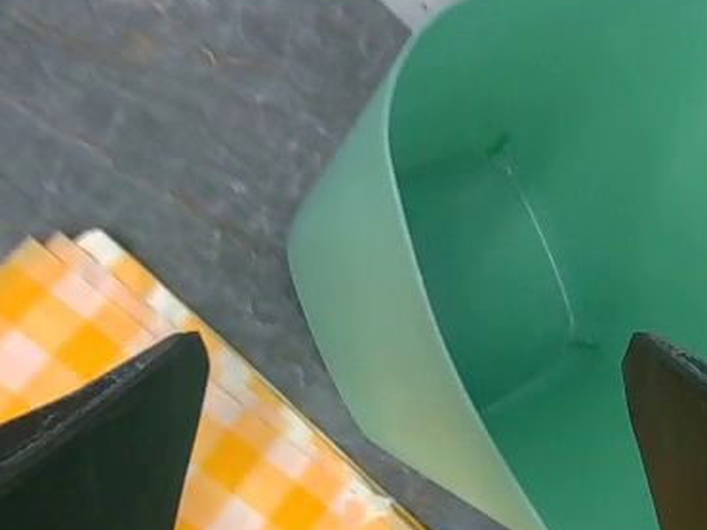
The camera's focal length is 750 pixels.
what's the real distance pixel (206,121) to pixel (536,460)

approx. 27.9 centimetres

Is pixel (498,86) out past 17 centimetres from the camera? Return a boolean.

true

Say the depth of the bin located at (675,176).

approx. 36.7 centimetres

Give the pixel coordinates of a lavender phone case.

no lavender phone case in view

